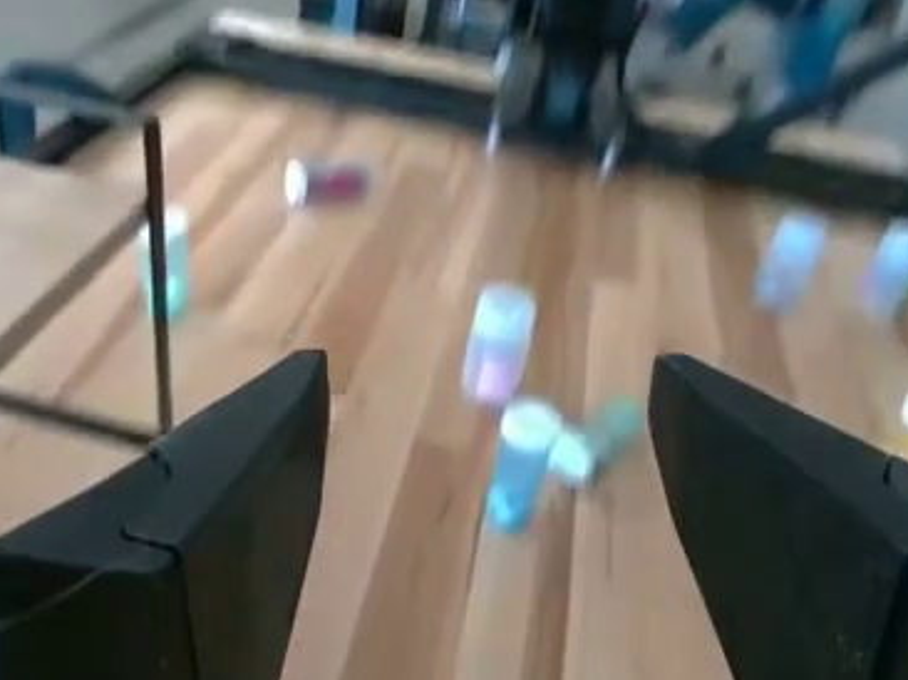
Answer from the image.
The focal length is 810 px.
With the photo rotated by two full turns, is the thin black post seen at (155, 125) to the right or left of the bottle seen at (507, 306)?
left
Which way, right or left in the camera view, would the bottle seen at (507, 306) need to slide to close the horizontal gap with the thin black post seen at (155, 125)?
left
